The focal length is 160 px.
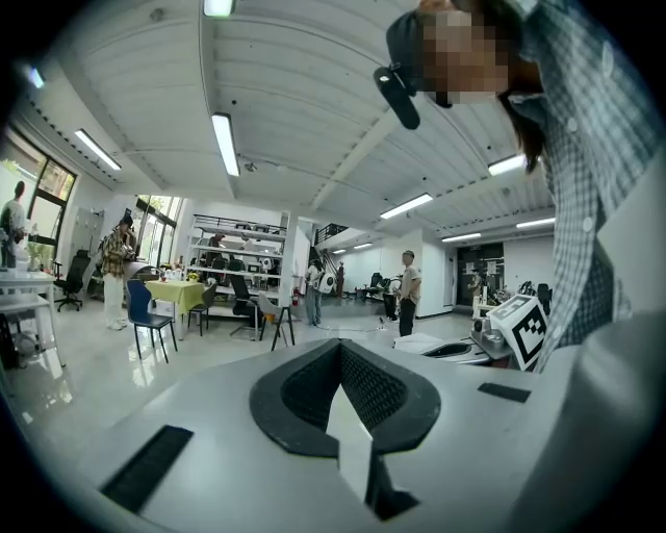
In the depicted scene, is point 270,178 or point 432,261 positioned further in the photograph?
point 432,261

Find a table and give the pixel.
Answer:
(176,297)

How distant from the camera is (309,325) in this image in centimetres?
318.6

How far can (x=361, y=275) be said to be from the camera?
6398mm

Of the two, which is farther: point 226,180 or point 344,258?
point 344,258

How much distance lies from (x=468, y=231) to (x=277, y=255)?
5138 millimetres

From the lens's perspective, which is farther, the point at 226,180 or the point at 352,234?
the point at 352,234

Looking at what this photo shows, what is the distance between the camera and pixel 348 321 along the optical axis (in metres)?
3.766

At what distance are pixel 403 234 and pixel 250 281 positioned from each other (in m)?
6.515

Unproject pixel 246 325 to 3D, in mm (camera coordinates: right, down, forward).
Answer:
(-1696, 1096, 2596)

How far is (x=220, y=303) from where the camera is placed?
303.3 centimetres

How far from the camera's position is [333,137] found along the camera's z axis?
5.646 feet

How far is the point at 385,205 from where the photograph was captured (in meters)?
3.477

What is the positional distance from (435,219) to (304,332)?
166.05 inches

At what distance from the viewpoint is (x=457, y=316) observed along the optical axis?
14.777 ft

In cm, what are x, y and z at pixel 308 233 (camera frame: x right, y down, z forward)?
(-120.6, -141.0, 652.4)

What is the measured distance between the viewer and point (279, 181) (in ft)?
9.080

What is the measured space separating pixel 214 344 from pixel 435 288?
5655mm
